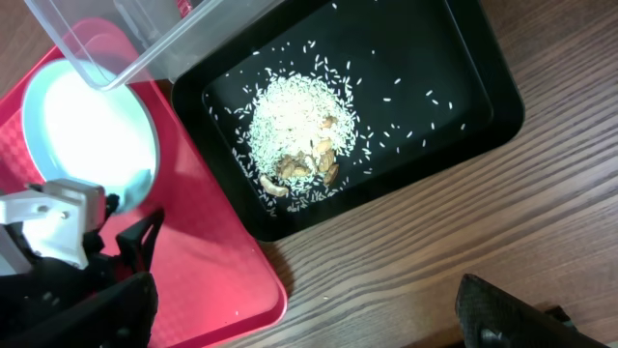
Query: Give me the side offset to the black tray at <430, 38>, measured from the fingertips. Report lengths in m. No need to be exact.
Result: 0.11 m to the right
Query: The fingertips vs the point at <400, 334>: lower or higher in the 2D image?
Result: higher
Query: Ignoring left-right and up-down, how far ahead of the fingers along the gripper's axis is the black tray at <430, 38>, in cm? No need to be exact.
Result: 22 cm
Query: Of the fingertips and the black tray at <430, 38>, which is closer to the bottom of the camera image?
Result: the fingertips
